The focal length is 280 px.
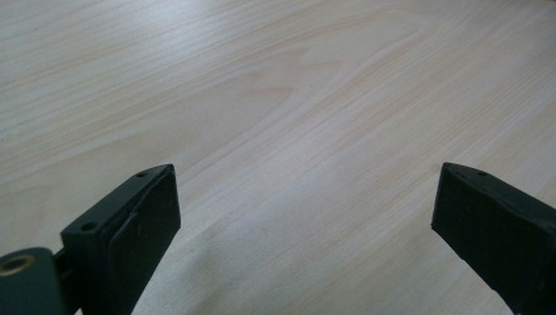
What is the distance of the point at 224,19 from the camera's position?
0.19 meters

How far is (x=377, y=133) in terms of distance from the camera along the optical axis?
6.24 inches

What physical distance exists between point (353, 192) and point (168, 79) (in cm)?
12.2

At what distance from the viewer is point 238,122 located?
0.510 feet

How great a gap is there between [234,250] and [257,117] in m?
0.07

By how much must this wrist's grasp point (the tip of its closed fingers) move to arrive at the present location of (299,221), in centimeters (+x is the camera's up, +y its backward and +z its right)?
(-2.3, -2.1, 0.0)

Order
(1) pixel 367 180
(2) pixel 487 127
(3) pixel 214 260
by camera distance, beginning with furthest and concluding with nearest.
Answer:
(2) pixel 487 127, (1) pixel 367 180, (3) pixel 214 260

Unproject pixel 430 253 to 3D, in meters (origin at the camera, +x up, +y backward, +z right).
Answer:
(-0.045, -0.131, 0.071)

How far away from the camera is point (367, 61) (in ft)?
0.60

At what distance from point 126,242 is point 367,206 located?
0.11 m

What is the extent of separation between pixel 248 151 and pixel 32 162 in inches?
4.14

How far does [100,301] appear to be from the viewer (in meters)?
0.06

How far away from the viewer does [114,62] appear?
0.17 metres

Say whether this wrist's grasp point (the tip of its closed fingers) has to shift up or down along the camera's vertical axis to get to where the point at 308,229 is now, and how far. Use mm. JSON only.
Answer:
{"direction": "down", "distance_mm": 27}

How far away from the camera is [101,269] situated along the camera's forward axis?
5.9cm

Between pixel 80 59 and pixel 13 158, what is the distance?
2.62 inches

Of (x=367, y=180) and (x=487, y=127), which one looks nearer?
(x=367, y=180)

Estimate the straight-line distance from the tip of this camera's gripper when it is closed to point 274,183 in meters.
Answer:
0.03

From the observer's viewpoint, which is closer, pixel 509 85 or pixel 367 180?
pixel 367 180

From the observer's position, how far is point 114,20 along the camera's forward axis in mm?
183

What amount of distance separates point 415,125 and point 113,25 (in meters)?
0.20

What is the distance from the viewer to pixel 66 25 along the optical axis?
17.8 centimetres

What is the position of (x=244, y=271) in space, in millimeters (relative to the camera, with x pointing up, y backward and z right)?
(-49, -122, -14)

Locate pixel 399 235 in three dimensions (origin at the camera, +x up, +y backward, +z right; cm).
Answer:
(-3.7, -13.3, 5.8)

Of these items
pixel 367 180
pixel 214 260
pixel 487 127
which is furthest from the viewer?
pixel 487 127

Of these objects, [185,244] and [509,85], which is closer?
[185,244]

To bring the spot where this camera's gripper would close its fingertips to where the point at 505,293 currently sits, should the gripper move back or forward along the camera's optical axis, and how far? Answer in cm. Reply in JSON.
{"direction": "back", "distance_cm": 4.3}
